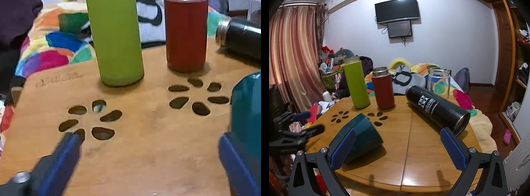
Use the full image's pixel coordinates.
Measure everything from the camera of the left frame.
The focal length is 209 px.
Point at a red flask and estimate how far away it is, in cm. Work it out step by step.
Location: (186, 27)
Edge pixels: (165, 27), (207, 26)
Apparent size = √((207 − 165)² + (27 − 26)²) = 42 px
Physical size ≈ 5.8 cm
Distance = focal length × physical size / apparent size = 209 × 5.8 / 42 = 28.9 cm
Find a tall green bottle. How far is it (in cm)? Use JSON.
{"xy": [114, 20], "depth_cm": 23.9}
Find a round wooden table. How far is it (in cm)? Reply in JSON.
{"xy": [150, 166], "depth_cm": 17.9}
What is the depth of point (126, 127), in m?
0.223
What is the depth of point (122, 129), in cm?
22.0
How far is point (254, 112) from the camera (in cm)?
14.0
